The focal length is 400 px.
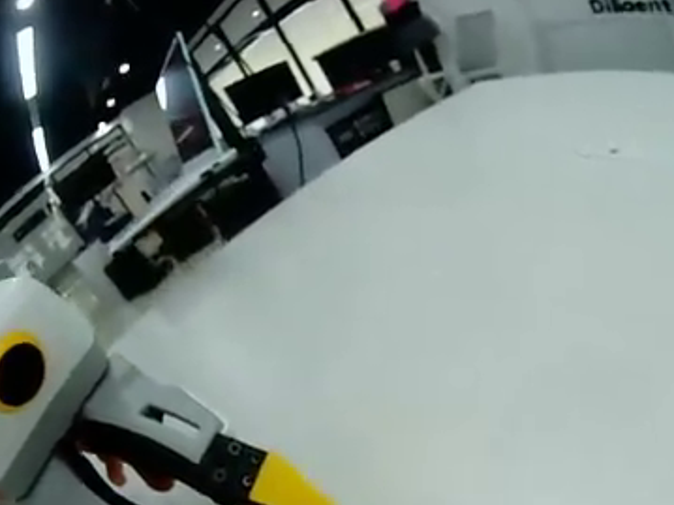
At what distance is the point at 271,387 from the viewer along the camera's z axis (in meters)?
0.25

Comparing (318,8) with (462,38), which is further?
(318,8)

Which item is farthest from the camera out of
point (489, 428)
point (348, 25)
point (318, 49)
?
point (318, 49)

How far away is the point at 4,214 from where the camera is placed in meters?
4.03

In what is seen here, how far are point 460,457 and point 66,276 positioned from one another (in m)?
5.68

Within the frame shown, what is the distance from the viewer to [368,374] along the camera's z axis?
0.742ft

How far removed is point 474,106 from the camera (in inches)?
29.05

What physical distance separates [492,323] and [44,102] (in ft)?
15.77

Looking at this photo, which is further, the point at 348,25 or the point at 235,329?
the point at 348,25

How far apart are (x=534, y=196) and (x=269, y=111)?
2593mm

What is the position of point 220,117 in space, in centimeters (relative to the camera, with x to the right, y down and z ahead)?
(-19.1, -23.6, 62.8)

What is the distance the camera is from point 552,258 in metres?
0.24

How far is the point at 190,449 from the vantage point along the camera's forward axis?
12.5 centimetres

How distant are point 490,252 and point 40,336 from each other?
278mm

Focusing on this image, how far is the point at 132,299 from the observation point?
11.280 ft

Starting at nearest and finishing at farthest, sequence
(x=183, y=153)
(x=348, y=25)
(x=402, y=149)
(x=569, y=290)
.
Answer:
(x=569, y=290) → (x=402, y=149) → (x=183, y=153) → (x=348, y=25)

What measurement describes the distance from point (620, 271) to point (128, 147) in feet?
19.06

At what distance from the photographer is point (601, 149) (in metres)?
0.36

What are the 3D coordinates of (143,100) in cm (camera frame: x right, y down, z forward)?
(-268.6, -232.6, 495.9)

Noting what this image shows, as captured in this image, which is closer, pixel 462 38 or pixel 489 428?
pixel 489 428

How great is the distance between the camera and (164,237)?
12.112 ft

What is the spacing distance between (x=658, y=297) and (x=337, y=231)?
327 millimetres

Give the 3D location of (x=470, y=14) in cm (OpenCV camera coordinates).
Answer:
(71.8, -136.8, 183.6)
